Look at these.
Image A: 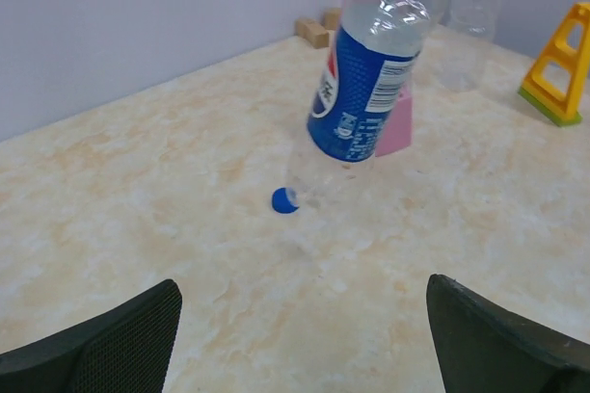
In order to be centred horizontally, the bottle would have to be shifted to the left.
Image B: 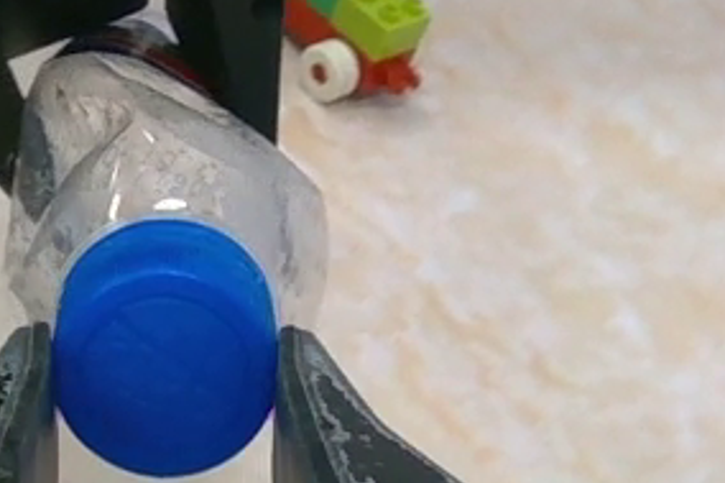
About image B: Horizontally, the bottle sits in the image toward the left.
